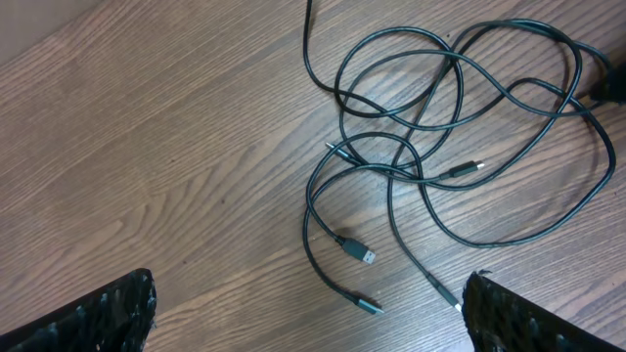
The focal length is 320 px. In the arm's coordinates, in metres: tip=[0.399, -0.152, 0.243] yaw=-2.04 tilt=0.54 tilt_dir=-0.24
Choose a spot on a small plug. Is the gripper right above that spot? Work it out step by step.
Small plug: at (355, 248)
Where the gripper would land: (344, 222)
Offset right in the image ≈ 0.013 m
Offset up in the image ≈ -0.025 m
Image right, in the arm's axes = (cos(yaw), sin(yaw)) = (cos(-2.04), sin(-2.04)) = (-0.452, -0.892)
Image up, in the arm's axes = (-sin(yaw), cos(yaw)) = (0.892, -0.452)
Move = offset right · image right + offset up · image up = 0.013 · (-0.452, -0.892) + (-0.025) · (0.892, -0.452) = (-0.028, 0.000) m
New position = tip + move = (0.399, -0.152) + (-0.028, 0.000) = (0.371, -0.152) m
Distance to move = √((-0.028)² + 0.000²) = 0.028 m
Lined up (within 0.02 m)? 0.028 ≥ 0.02, so no
